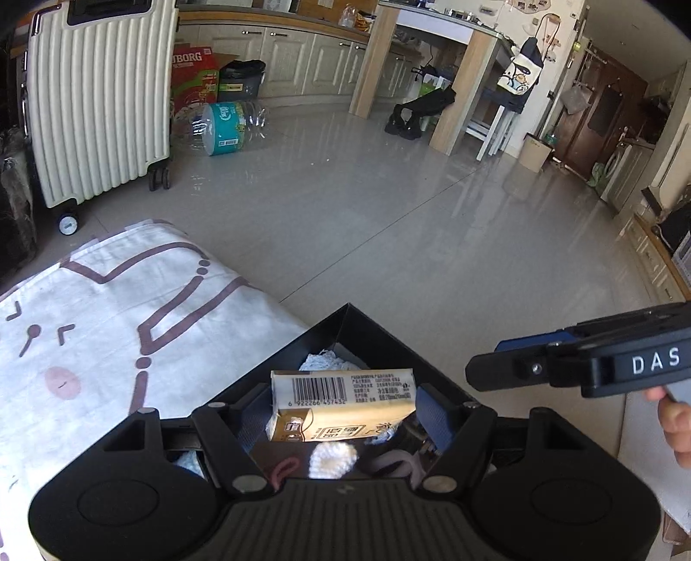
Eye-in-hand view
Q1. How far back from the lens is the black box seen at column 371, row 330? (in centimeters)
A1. That's 23.0cm.

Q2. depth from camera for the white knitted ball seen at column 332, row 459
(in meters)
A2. I'd estimate 0.178m.

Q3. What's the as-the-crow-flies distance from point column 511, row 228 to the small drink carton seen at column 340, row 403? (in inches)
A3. Straight line: 44.9in.

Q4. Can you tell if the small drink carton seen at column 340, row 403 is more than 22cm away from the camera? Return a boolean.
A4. False

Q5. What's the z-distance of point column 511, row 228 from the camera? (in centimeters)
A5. I'd estimate 102.8cm.

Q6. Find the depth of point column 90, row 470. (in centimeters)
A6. That's 5.1cm.

